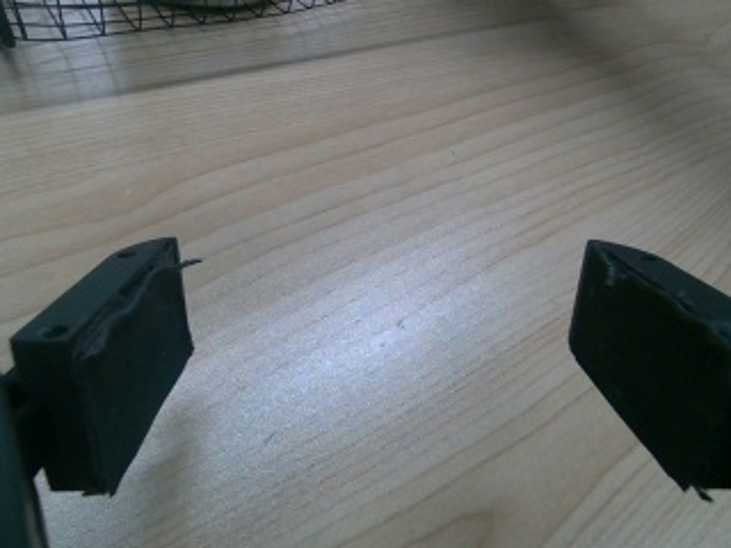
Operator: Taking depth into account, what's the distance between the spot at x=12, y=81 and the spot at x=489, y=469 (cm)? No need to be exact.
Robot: Around 20 cm
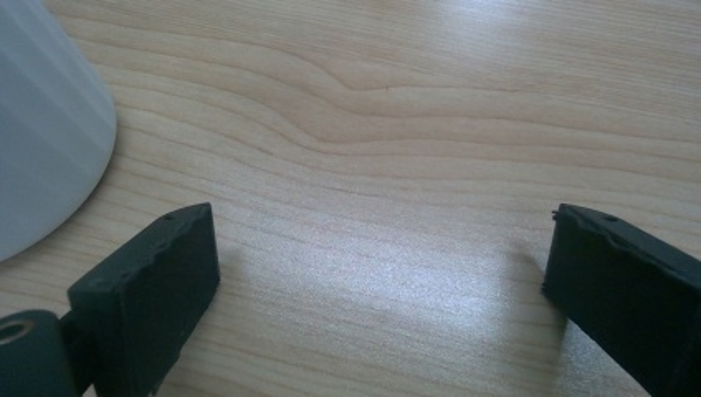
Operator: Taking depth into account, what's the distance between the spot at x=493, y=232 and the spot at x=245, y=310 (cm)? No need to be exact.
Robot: Around 7 cm
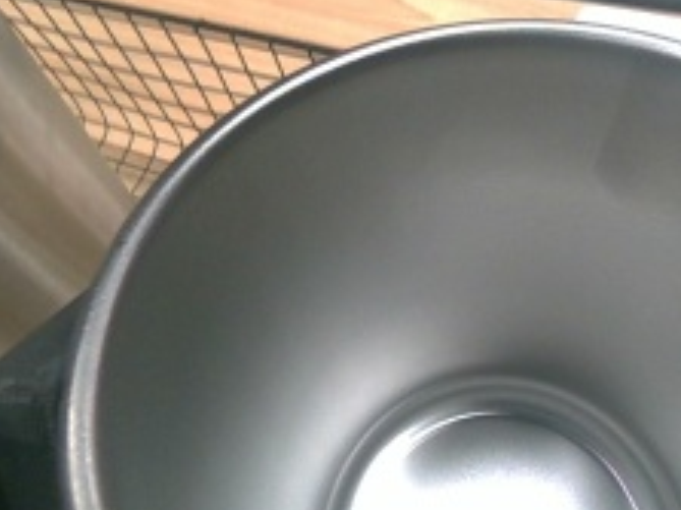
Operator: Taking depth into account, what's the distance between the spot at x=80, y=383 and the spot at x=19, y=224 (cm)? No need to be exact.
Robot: Around 11 cm
